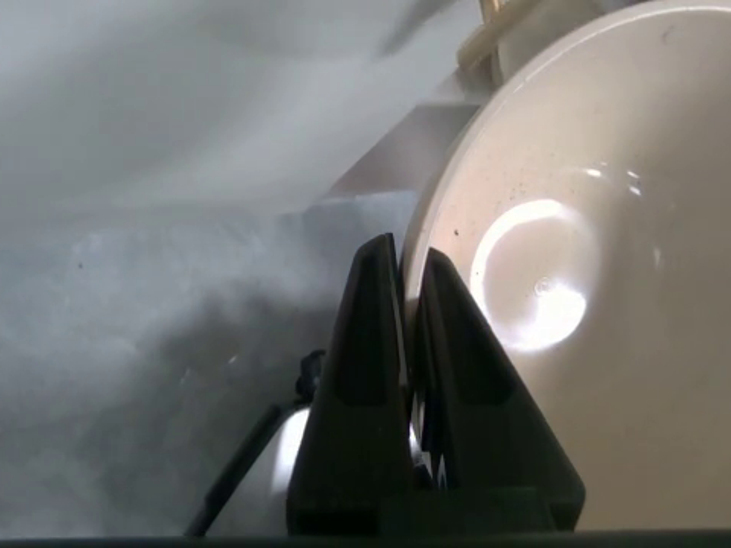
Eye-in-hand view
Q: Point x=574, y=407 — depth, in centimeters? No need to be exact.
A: Approximately 18 cm.
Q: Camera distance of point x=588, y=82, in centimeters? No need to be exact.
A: Approximately 14 cm.
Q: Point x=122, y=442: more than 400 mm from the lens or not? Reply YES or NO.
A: YES.
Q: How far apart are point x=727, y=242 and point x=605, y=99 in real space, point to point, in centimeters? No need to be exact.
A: Approximately 7 cm.
